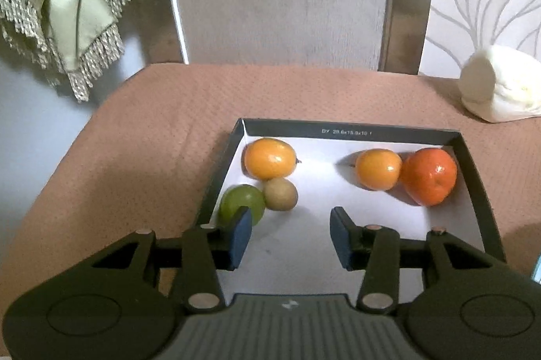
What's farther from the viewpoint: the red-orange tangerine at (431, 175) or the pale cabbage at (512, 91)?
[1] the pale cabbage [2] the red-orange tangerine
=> [1] the pale cabbage
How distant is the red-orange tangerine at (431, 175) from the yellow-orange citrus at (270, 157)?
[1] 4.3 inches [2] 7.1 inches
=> [1] 4.3 inches
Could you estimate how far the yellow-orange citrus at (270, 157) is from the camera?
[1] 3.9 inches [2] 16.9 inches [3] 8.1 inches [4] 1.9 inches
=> [3] 8.1 inches
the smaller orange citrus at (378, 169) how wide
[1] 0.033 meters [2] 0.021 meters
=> [1] 0.033 meters
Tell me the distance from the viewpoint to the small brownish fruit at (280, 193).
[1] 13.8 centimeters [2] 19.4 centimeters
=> [2] 19.4 centimeters
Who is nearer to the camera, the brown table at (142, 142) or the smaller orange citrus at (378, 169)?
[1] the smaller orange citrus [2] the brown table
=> [1] the smaller orange citrus
